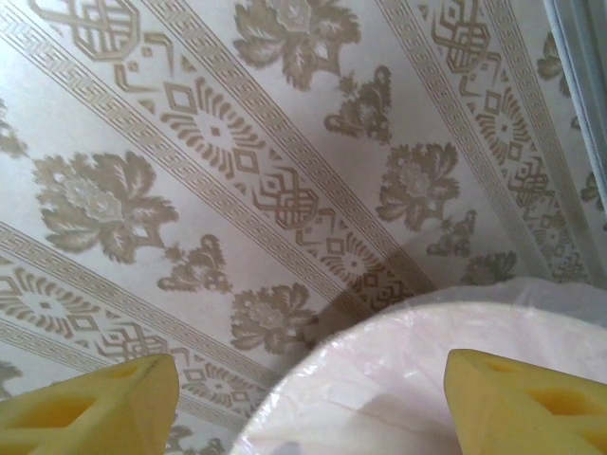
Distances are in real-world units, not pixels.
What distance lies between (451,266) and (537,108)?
0.432ft

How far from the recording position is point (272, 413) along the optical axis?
0.721ft

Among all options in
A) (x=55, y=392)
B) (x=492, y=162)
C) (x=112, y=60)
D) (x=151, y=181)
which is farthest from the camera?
(x=492, y=162)

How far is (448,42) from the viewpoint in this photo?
8.46 inches

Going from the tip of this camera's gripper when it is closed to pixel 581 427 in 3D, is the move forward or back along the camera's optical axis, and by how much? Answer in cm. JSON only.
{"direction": "back", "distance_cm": 3.5}

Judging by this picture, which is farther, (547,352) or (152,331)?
(152,331)

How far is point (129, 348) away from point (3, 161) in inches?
5.27

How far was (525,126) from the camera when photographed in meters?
0.26

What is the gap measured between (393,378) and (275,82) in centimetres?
18.9

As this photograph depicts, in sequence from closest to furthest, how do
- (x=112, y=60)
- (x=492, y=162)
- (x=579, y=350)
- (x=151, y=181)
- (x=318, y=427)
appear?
(x=579, y=350), (x=112, y=60), (x=151, y=181), (x=318, y=427), (x=492, y=162)

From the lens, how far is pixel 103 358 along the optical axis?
9.48 inches

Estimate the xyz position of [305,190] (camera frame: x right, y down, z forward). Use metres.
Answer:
(0.000, -0.023, 0.230)

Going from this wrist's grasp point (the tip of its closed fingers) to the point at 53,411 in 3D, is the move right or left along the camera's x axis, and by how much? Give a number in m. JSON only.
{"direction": "left", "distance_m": 0.049}

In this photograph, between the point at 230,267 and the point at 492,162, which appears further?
the point at 492,162

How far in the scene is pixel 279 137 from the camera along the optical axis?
21.0cm

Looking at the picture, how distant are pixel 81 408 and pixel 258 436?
0.17 metres

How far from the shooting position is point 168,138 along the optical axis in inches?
7.54

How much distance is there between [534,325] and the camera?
0.517 ft

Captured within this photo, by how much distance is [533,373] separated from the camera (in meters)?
0.07

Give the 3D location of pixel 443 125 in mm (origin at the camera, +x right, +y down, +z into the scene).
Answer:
(89, -66, 240)

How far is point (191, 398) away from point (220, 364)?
1.52 inches

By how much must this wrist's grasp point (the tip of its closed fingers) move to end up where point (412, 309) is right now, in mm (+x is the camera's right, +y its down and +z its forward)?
(54, 8, 101)

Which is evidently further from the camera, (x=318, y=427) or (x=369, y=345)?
(x=318, y=427)

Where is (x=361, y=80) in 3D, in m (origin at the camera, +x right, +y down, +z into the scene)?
(0.031, -0.083, 0.209)

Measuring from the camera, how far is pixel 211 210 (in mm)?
217

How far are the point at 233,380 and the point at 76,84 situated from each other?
225 millimetres

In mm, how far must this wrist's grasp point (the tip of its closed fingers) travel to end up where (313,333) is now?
202
